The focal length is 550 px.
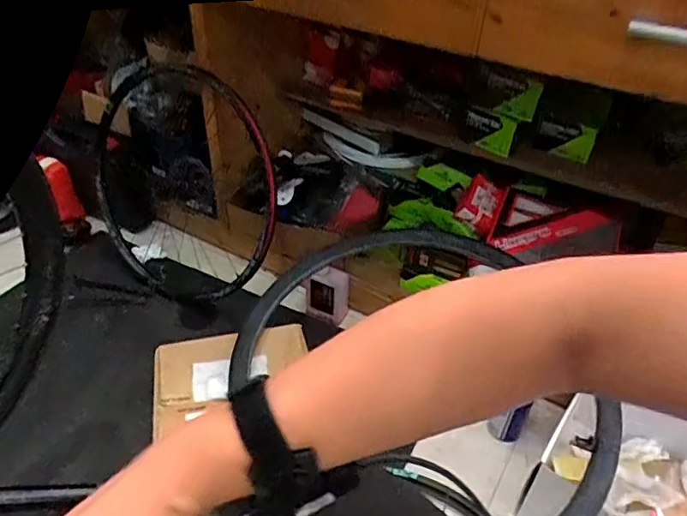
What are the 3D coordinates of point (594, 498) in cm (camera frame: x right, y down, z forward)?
(34.3, 32.9, 75.6)

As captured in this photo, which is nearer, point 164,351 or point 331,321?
point 164,351

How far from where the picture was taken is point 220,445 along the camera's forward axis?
0.285 m

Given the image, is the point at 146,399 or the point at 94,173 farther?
the point at 94,173

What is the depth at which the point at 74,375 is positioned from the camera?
2.986 feet

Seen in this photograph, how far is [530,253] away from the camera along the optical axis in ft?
3.811

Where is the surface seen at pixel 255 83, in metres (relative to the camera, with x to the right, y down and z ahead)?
(-0.208, -0.414, 1.311)

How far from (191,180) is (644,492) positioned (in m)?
1.110

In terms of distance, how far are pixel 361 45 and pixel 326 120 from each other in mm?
239

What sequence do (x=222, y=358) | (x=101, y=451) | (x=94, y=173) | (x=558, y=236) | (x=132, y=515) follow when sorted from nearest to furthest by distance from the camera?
(x=132, y=515), (x=101, y=451), (x=222, y=358), (x=558, y=236), (x=94, y=173)

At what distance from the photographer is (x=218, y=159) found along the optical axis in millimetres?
1233

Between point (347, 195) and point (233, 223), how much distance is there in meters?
0.291

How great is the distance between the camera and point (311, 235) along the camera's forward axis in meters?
1.224

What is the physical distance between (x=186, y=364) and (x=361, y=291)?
0.436 m

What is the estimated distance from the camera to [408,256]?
117.1 cm

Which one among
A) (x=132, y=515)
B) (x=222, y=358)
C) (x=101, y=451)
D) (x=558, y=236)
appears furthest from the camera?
(x=558, y=236)

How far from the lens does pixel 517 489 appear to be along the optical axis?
0.933 metres

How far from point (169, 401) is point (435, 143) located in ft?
2.614

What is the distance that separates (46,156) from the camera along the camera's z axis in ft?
4.607

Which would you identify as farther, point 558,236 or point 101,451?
point 558,236

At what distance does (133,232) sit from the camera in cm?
144.9

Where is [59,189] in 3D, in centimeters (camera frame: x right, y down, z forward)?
(-74.2, -18.0, 144.3)

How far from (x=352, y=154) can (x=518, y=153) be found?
0.488m
